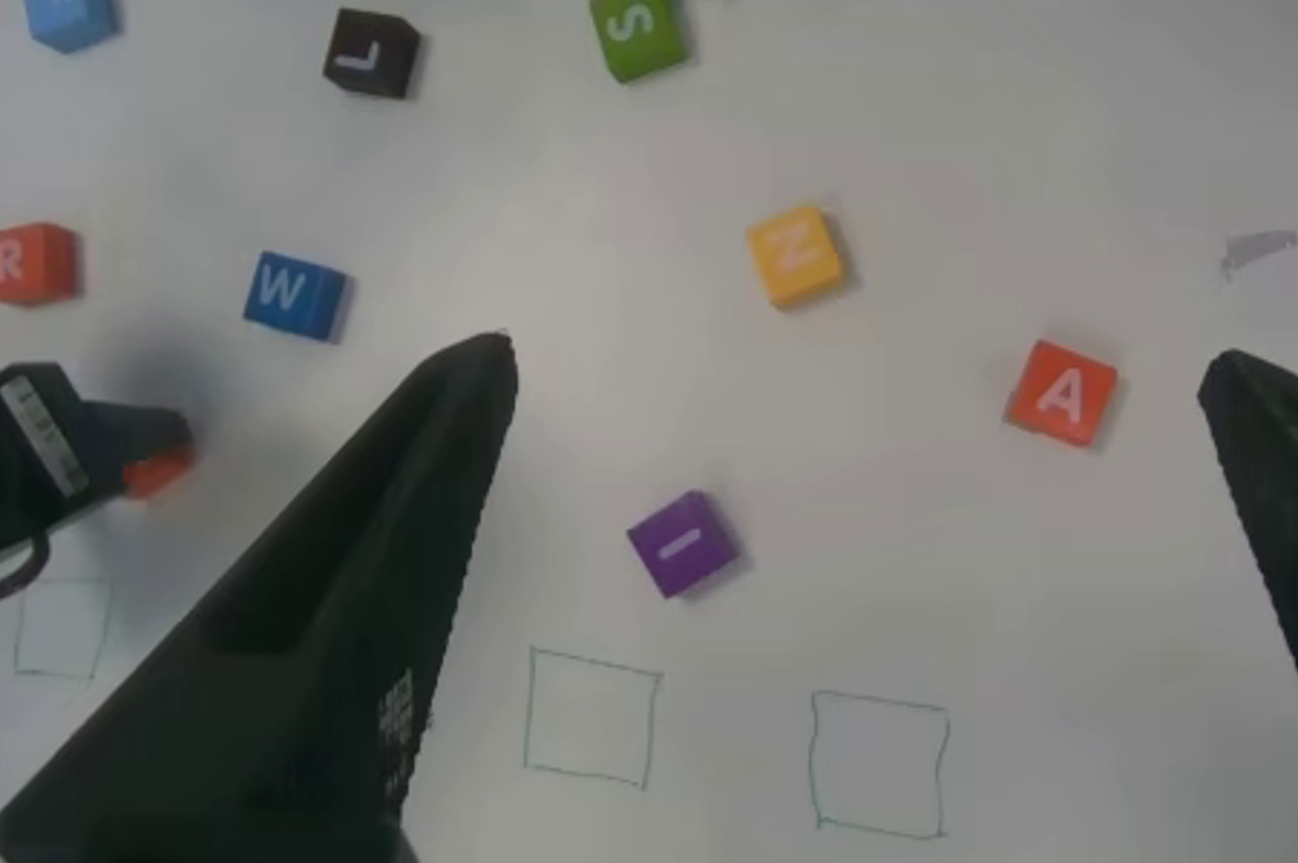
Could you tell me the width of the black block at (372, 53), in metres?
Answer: About 0.032 m.
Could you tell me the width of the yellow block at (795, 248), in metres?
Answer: About 0.029 m.
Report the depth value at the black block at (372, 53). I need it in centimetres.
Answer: About 37.5 cm.
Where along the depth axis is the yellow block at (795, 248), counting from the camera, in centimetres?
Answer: About 34.6 cm.
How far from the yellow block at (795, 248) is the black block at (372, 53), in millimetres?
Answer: About 193 mm.
